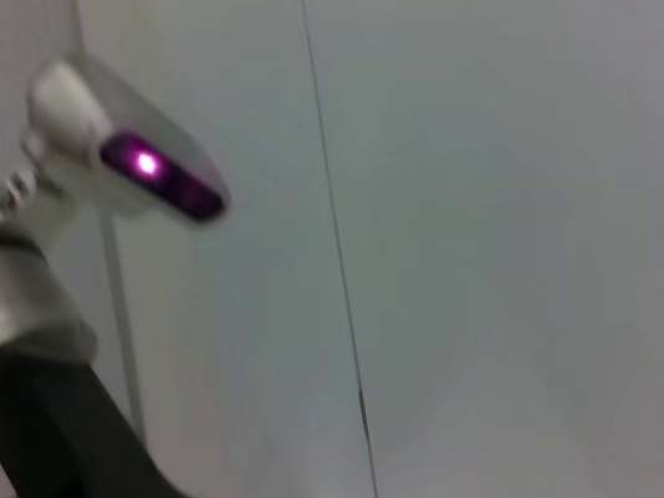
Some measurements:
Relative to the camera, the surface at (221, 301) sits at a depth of 896 mm.
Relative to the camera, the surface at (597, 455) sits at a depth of 440 mm.
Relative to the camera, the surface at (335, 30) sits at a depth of 593 mm.
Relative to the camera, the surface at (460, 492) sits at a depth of 554 mm.
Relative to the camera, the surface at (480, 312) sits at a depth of 503 mm.
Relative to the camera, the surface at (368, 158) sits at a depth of 582 mm.
